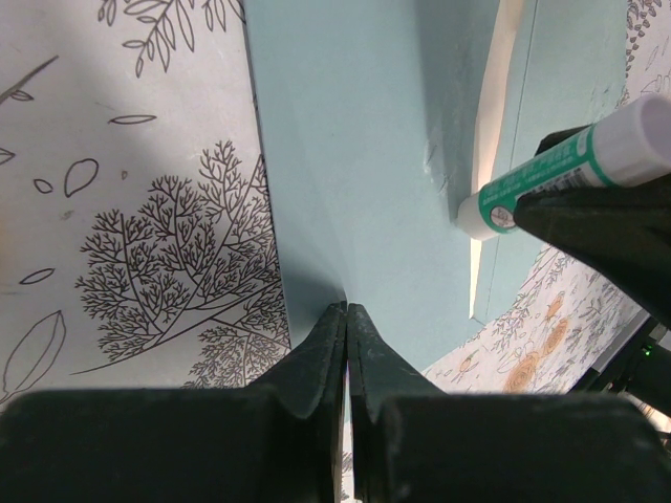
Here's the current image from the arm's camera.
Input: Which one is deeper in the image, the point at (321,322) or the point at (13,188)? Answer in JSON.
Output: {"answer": "point at (321,322)"}
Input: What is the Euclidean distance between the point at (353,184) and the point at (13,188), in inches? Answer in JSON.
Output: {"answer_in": 3.2}
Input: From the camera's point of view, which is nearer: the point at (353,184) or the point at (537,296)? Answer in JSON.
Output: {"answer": "point at (353,184)"}
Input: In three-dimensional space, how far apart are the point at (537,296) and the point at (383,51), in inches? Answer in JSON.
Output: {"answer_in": 7.5}
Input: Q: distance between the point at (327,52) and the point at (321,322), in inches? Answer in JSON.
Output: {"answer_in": 2.7}
